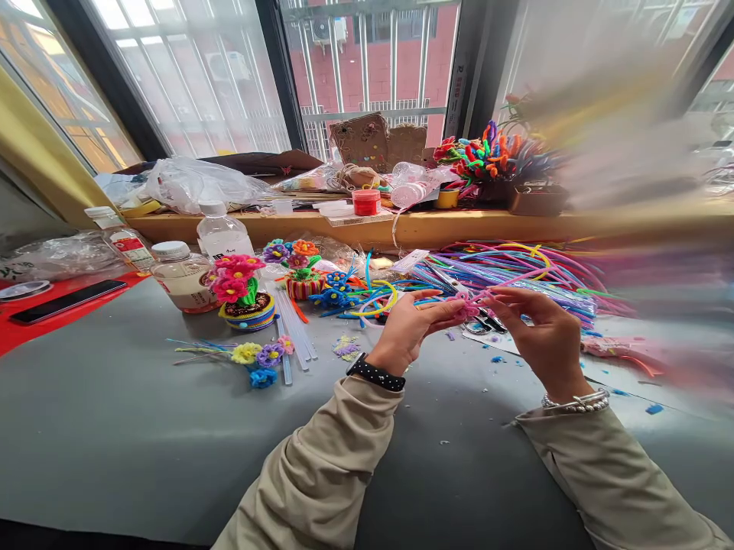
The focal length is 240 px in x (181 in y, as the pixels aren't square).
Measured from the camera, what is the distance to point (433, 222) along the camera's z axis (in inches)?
21.02

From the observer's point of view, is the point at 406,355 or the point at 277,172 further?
the point at 277,172

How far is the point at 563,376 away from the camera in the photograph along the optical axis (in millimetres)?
213

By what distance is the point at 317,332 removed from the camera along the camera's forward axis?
373 mm

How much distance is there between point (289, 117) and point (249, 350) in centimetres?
115.4

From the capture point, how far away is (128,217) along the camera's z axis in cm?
66.3

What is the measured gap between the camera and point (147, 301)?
448 mm

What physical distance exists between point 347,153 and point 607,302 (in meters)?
1.077

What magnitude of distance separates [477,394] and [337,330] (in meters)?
0.211

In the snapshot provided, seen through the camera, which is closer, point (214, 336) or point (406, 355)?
point (406, 355)

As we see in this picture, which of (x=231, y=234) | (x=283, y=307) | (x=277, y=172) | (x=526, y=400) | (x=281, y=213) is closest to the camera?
(x=526, y=400)

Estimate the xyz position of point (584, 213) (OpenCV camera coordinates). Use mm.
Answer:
(473, -179, 512)

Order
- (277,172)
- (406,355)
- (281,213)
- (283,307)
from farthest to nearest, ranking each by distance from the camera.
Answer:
(277,172), (281,213), (283,307), (406,355)

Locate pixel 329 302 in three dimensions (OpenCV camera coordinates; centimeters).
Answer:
(-6.3, 6.1, 41.0)

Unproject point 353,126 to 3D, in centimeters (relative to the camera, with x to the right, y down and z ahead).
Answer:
(-5.4, -78.1, 94.2)

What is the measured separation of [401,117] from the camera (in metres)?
0.971

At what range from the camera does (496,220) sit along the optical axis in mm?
523

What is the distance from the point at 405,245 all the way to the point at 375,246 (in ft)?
0.265

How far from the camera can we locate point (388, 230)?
560mm

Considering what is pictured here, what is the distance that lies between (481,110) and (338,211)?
0.822m

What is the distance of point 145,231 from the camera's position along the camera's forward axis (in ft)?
2.287

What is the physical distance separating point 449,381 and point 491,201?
0.546 meters
